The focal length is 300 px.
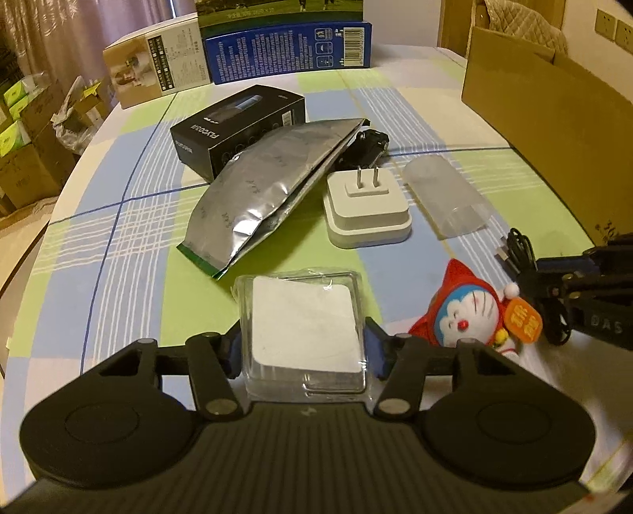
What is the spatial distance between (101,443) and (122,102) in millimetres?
580

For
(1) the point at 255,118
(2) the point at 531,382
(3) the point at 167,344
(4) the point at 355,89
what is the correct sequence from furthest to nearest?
(4) the point at 355,89
(1) the point at 255,118
(3) the point at 167,344
(2) the point at 531,382

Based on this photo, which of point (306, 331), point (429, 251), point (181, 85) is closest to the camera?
point (306, 331)

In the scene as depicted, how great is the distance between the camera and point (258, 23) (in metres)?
0.369

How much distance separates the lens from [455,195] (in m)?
0.242

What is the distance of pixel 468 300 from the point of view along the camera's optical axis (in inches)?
5.30

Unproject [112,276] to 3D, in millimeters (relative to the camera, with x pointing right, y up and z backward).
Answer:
(-168, -23, -214)

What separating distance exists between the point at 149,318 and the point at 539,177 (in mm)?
421

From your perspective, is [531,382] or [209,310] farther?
[209,310]

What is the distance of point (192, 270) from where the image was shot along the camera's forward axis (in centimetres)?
21.4

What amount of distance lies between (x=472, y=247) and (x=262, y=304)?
17.3cm

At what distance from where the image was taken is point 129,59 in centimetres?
36.0

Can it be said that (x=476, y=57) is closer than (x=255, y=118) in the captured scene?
No

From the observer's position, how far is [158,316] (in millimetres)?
190

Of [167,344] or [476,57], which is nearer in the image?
[167,344]

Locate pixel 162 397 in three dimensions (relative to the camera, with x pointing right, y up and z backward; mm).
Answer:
(-35, -35, -58)

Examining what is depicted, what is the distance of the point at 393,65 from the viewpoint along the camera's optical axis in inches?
18.53

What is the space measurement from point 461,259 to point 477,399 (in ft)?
0.560

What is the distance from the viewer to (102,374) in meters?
0.065

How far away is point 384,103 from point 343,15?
0.194m

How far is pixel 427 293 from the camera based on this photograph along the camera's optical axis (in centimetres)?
19.0

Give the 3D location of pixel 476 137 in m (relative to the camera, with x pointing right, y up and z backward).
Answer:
(0.214, 0.145, -0.312)

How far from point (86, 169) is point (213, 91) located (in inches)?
9.40
